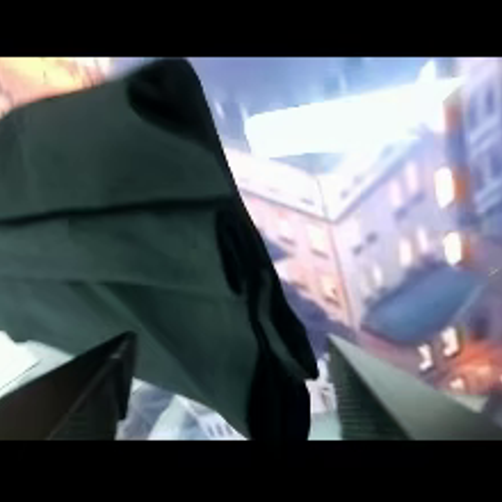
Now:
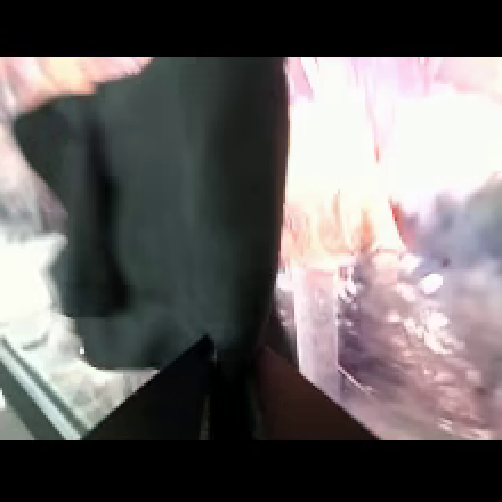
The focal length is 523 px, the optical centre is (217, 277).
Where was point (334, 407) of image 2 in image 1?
on the gripper
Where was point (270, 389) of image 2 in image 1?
on the gripper
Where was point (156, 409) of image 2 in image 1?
on the gripper
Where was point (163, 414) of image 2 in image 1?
on the gripper
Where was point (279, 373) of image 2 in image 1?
on the gripper
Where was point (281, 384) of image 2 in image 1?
on the gripper
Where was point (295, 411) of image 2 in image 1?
on the gripper
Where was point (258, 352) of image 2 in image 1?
on the gripper
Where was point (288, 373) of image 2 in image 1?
on the gripper
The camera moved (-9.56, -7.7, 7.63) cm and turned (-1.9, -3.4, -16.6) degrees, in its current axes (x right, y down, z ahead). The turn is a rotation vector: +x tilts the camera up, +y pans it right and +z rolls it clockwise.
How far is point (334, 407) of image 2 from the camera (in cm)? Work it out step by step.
Match in image 1: it moves with the camera, so can't triangulate
Depth ≈ 11.3 cm
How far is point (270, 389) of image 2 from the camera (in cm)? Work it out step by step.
Match in image 1: it moves with the camera, so can't triangulate
Depth ≈ 12.2 cm
